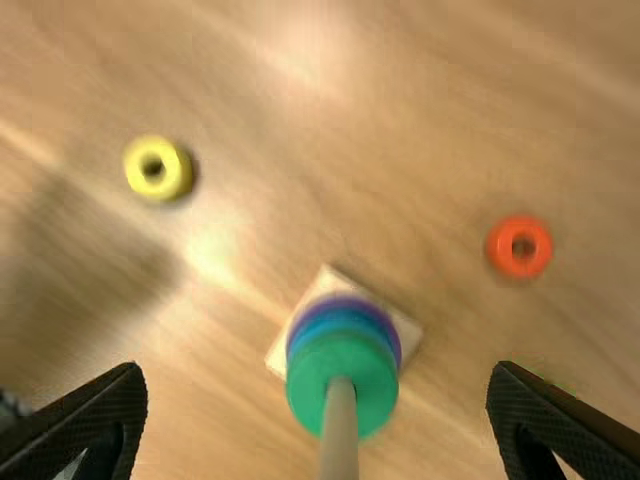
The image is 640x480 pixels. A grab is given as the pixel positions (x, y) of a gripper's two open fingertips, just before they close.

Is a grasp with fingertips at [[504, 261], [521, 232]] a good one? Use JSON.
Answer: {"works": false, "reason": "too_narrow"}

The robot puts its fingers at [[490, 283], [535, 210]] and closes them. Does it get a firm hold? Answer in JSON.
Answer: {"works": true}

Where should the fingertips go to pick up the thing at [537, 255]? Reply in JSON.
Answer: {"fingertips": [[511, 289], [515, 204]]}

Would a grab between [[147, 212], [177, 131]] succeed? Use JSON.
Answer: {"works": true}

